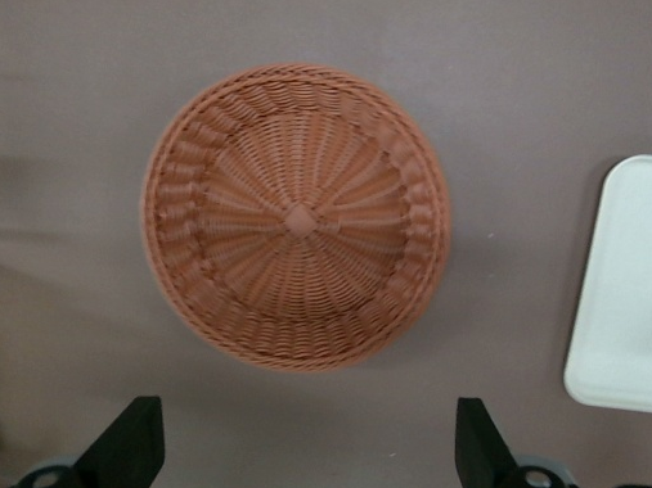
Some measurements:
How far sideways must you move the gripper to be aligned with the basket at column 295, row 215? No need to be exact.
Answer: In the left-right direction, the basket at column 295, row 215 is displaced from the claw by 4 centimeters left.
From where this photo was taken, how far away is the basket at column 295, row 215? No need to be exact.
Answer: The depth of the basket at column 295, row 215 is 51 centimeters.
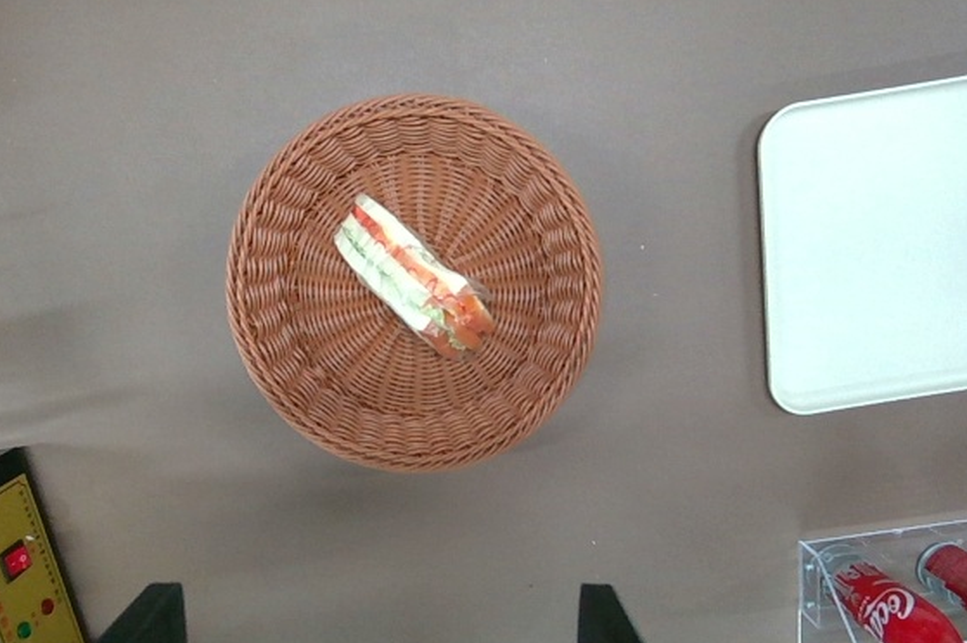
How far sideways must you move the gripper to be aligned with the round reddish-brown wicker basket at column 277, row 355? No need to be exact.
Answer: In the left-right direction, the round reddish-brown wicker basket at column 277, row 355 is displaced from the claw by 12 centimeters left.
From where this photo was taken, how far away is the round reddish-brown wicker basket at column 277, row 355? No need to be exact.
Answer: The depth of the round reddish-brown wicker basket at column 277, row 355 is 55 centimeters.
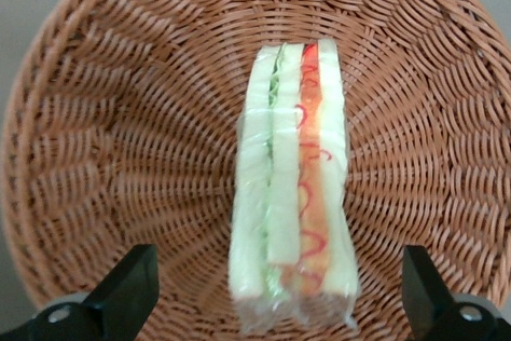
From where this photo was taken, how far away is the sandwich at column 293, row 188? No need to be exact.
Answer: The depth of the sandwich at column 293, row 188 is 17 centimeters.
